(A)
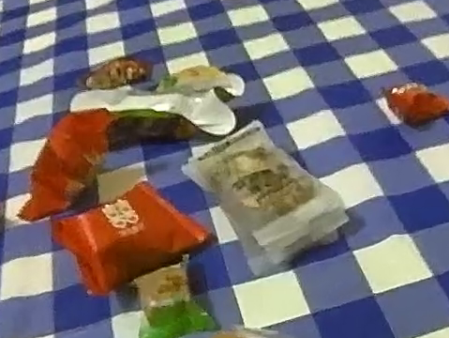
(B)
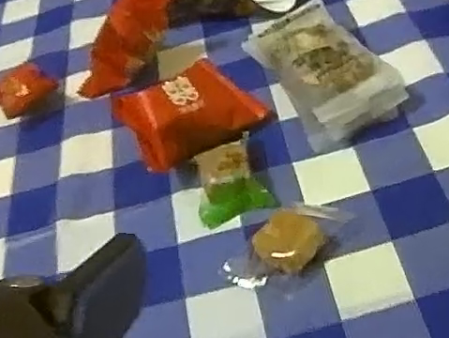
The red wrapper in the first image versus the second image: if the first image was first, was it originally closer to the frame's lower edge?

yes

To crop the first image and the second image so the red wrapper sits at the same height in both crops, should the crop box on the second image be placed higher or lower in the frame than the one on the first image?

higher

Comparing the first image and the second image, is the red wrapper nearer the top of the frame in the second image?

yes

